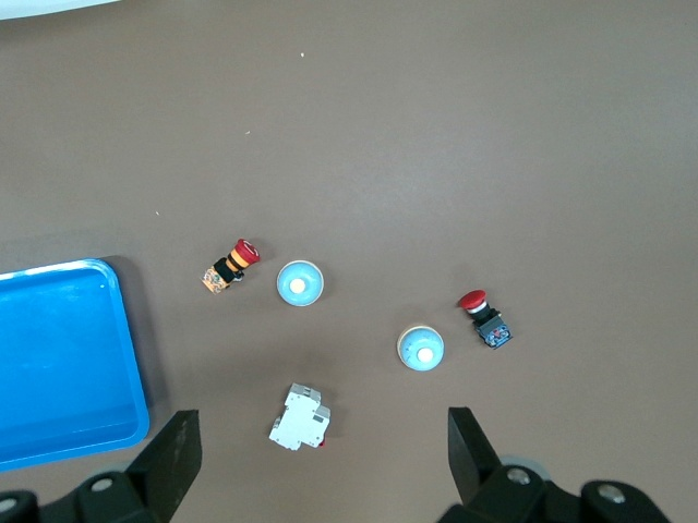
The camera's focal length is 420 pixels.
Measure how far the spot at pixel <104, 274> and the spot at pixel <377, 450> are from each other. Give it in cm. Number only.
45

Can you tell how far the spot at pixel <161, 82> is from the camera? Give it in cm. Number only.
57

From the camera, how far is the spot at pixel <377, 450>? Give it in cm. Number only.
61

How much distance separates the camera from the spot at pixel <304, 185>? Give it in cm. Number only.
58

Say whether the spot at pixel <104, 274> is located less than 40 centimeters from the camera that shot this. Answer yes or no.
no

